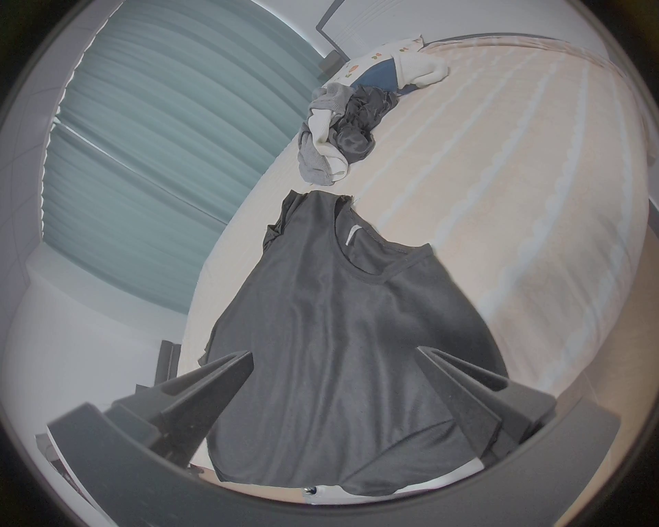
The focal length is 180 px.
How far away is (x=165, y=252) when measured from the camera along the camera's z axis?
1.50 metres

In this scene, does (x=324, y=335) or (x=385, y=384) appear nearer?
(x=385, y=384)

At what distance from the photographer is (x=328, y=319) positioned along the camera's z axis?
20.8cm

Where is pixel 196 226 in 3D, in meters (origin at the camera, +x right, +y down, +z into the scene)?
(-1.299, -0.368, 1.485)

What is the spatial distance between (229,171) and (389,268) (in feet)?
5.46

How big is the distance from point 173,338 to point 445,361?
286.2cm

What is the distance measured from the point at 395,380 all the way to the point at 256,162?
1697 mm

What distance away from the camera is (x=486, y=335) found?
0.09 meters

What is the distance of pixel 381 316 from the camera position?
0.17 meters

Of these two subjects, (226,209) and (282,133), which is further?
(226,209)

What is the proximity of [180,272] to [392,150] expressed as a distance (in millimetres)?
2371

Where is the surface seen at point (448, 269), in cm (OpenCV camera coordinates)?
(10.8, 0.5, 14.3)

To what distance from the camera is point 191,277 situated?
5.905 ft

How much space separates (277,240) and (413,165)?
0.30 metres

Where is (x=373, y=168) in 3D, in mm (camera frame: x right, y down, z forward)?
(78, -166, 282)

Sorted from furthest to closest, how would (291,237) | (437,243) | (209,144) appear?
(209,144), (291,237), (437,243)

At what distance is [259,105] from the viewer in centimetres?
105.4

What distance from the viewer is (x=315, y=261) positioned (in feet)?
0.89

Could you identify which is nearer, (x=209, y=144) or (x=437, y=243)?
(x=437, y=243)

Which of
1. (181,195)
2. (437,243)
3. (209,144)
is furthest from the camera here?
(181,195)

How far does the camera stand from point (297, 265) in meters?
0.29

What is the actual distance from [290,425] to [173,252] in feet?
7.05

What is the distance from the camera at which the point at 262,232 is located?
527mm
